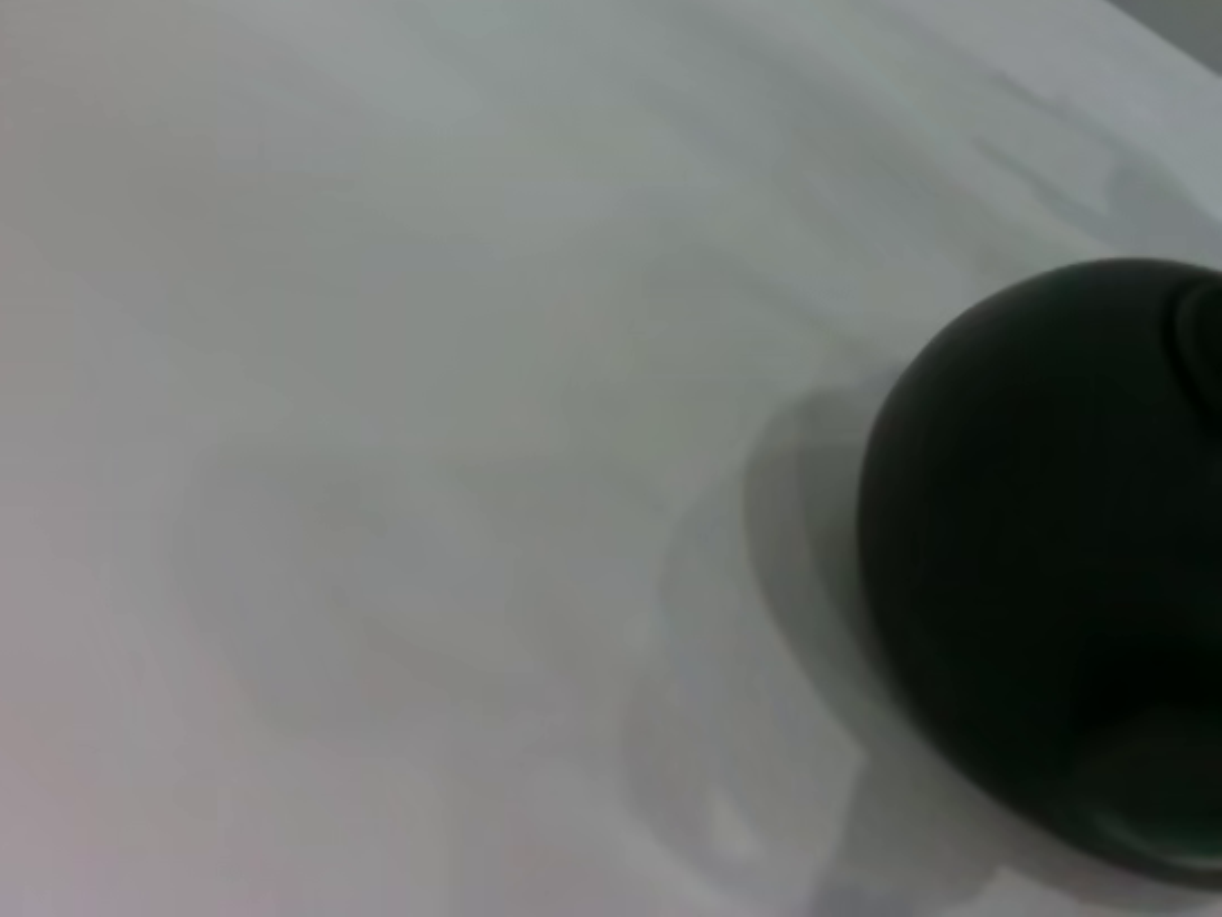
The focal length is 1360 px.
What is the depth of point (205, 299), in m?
0.307
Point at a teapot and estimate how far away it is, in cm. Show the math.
Pixel: (1057, 534)
Edges: (1039, 276), (1039, 823)
Apparent size = 823 - 276 = 547 px
True size ≈ 11.0 cm
Distance = focal length × true size / apparent size = 1360 × 11.0 / 547 = 27.3 cm
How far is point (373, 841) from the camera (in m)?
0.237
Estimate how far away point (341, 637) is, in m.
0.261
